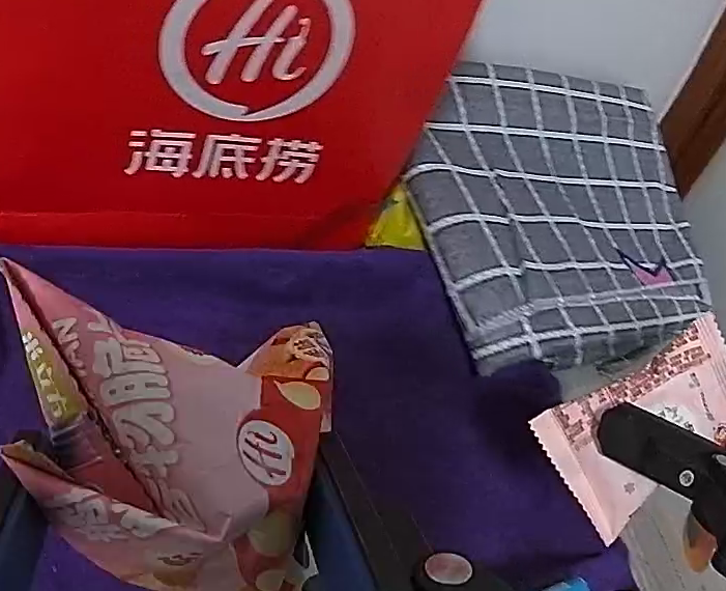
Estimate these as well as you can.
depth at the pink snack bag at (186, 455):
9 centimeters
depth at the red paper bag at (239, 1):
23 centimeters
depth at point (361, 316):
38 centimeters
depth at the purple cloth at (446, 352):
39 centimeters
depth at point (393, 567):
8 centimeters
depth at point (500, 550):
32 centimeters
